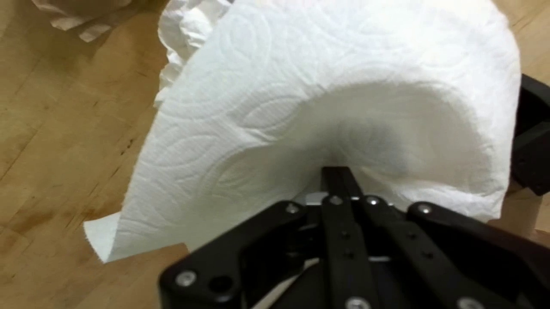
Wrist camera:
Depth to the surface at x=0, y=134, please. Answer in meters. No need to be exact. In camera coordinates, the surface at x=0, y=134 has a depth of 0.23 m.
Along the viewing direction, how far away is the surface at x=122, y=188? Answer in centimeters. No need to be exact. The surface at x=122, y=188 lies at roughly 26 cm from the camera.
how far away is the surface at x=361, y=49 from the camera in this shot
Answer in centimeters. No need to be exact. The surface at x=361, y=49 is at a depth of 12 cm.
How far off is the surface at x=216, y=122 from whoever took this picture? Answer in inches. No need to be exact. The estimated depth of the surface at x=216, y=122 from the camera is 5 in.
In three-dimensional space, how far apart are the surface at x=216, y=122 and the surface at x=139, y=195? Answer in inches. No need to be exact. Measured point to point, the surface at x=216, y=122 and the surface at x=139, y=195 are 2 in apart.
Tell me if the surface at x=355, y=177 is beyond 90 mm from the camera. yes
